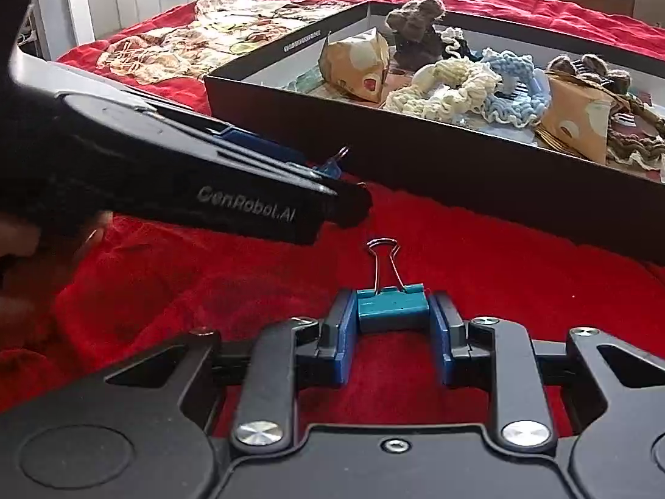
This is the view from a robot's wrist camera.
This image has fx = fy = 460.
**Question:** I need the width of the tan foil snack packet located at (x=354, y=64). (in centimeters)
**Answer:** 4.6 centimetres

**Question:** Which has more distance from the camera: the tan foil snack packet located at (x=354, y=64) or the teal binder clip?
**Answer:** the tan foil snack packet

